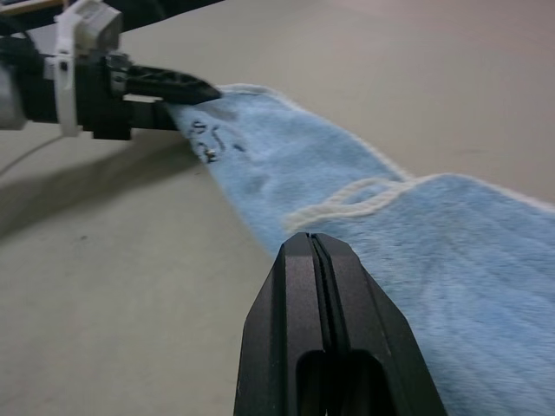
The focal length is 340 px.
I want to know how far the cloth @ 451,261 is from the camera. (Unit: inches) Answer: about 5.7 inches
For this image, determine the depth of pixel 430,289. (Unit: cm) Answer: about 13.6 centimeters
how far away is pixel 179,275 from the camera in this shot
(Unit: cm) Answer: about 20.1 centimeters
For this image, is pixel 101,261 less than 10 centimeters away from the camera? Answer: no
